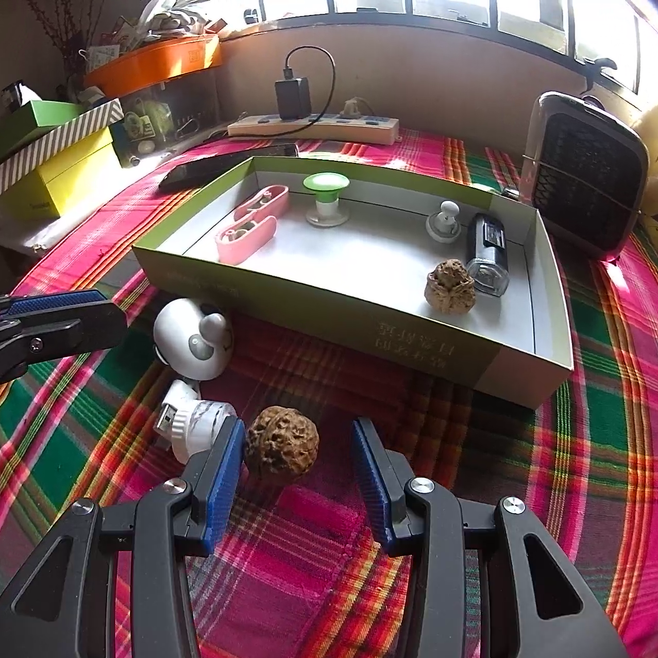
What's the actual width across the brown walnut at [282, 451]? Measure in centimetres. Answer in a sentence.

For the brown walnut at [282, 451], the width is 2.6 centimetres.

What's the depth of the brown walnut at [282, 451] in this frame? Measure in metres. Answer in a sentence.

Relative to the camera, the brown walnut at [282, 451] sits at a depth of 0.103 metres.

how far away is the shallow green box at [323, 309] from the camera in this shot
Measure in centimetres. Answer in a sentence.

The depth of the shallow green box at [323, 309] is 13.9 centimetres.

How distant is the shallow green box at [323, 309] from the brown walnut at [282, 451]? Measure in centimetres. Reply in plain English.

Straight-line distance, the brown walnut at [282, 451] to the shallow green box at [323, 309]: 6.5 centimetres.

